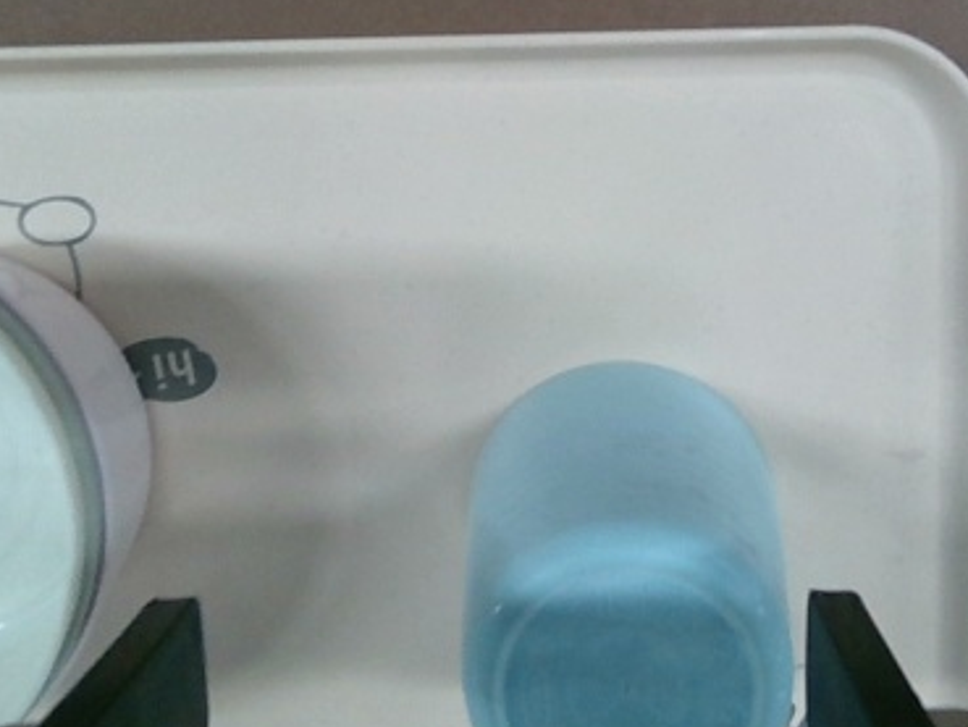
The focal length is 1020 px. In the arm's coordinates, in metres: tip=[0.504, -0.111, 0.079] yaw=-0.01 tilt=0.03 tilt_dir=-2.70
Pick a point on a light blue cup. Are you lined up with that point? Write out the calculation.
Light blue cup: at (628, 657)
Where the gripper would land: (511, 613)
Error right in the picture ≈ 0.019 m
Error up in the picture ≈ -0.002 m
Picture right, in the arm's axes = (cos(yaw), sin(yaw)) = (cos(-0.01), sin(-0.01)) = (1.000, -0.010)
Picture up, in the arm's axes = (-sin(yaw), cos(yaw)) = (0.010, 1.000)
Move = error right * picture right + error up * picture up = 0.019 * (1.000, -0.010) + (-0.002) * (0.010, 1.000) = (0.019, -0.002) m
New position = tip + move = (0.504, -0.111) + (0.019, -0.002) = (0.523, -0.113) m
Distance to move = sqrt(0.019^2 + (-0.002)^2) = 0.019 m
Lined up (within 0.02 m)? 0.019 < 0.02, so yes
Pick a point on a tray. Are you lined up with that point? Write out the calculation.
Tray: at (342, 245)
Where the gripper would land: (511, 613)
Error right in the picture ≈ -0.048 m
Error up in the picture ≈ 0.051 m
Picture right, in the arm's axes = (cos(yaw), sin(yaw)) = (cos(-0.01), sin(-0.01)) = (1.000, -0.010)
Picture up, in the arm's axes = (-sin(yaw), cos(yaw)) = (0.010, 1.000)
Move = error right * picture right + error up * picture up = -0.048 * (1.000, -0.010) + 0.051 * (0.010, 1.000) = (-0.047, 0.051) m
New position = tip + move = (0.504, -0.111) + (-0.047, 0.051) = (0.457, -0.060) m
Distance to move = sqrt((-0.047)^2 + 0.051^2) = 0.069 m
Lined up (within 0.02 m)? 0.069 >= 0.02, so no
